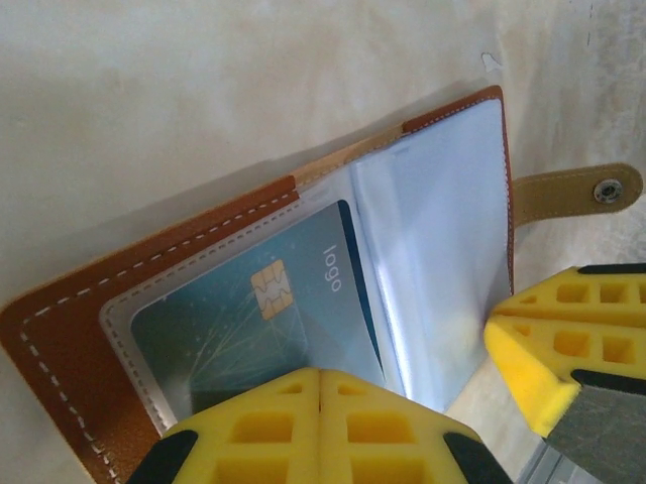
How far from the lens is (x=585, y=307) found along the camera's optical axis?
0.14 metres

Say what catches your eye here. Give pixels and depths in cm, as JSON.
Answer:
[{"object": "credit card", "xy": [243, 333], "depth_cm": 8.1}, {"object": "card holder", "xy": [56, 337], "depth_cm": 6.2}]

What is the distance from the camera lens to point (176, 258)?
7.2 centimetres

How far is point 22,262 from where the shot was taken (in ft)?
0.20

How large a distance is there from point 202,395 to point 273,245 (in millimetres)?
33

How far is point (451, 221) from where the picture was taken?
0.13 metres

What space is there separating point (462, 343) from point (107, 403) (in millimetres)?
117

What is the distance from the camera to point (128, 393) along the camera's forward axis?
68 mm

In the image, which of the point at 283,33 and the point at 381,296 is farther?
the point at 381,296

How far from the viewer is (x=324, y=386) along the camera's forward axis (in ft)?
0.26

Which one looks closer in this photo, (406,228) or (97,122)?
(97,122)

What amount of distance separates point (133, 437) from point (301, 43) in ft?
0.29

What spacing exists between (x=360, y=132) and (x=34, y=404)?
9.3cm

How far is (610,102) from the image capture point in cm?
25.1

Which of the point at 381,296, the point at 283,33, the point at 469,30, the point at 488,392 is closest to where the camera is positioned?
the point at 283,33

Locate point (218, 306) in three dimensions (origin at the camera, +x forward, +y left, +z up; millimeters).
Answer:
(76, 19, -12)

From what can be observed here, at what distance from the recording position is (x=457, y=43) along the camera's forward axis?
0.13m

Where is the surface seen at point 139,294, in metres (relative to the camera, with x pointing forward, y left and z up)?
(0.068, 0.030, -0.009)
